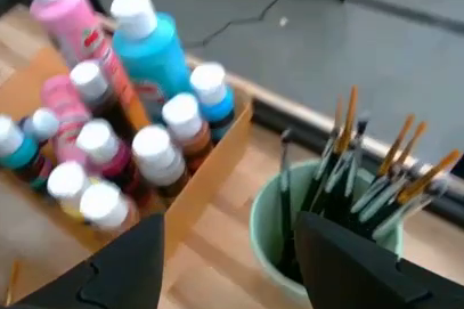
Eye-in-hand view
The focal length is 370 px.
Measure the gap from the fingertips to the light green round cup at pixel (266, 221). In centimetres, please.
12.8
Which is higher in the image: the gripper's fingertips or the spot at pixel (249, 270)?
the gripper's fingertips
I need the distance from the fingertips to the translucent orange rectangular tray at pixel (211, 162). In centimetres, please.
19.5
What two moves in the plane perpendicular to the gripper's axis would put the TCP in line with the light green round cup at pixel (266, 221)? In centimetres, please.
right by 3.0, down by 6.2
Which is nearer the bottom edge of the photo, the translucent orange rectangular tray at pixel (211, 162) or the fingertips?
the fingertips
